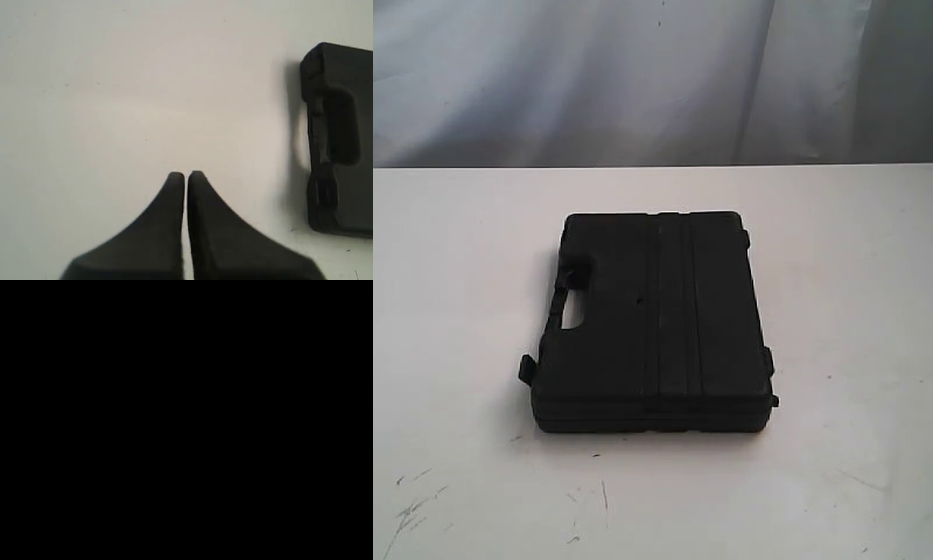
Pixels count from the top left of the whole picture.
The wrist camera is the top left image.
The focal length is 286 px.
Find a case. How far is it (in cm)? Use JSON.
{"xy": [338, 140], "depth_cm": 38.9}
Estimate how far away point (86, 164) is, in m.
0.373
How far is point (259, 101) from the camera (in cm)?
43.5
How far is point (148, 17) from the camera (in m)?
0.464
